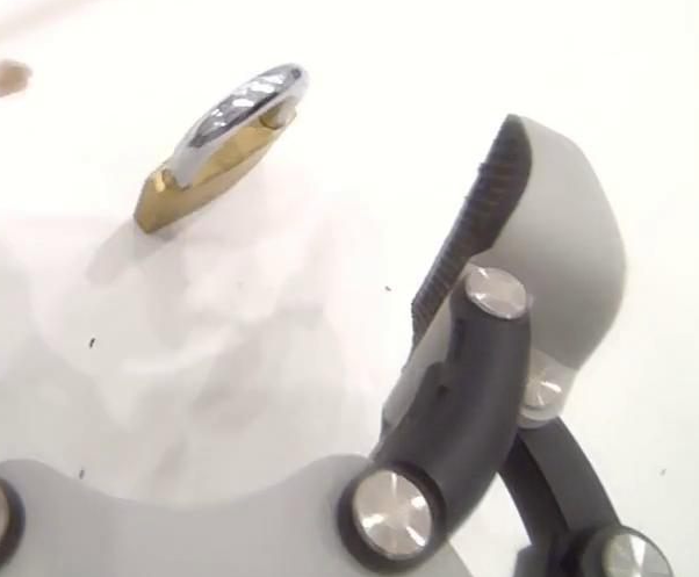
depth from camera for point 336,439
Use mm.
177 millimetres
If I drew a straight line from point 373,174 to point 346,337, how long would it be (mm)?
54 millimetres
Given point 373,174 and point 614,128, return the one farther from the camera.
Point 614,128
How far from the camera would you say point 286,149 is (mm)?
181 millimetres
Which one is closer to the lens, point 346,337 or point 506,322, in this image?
Point 506,322
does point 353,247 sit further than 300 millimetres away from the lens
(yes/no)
No
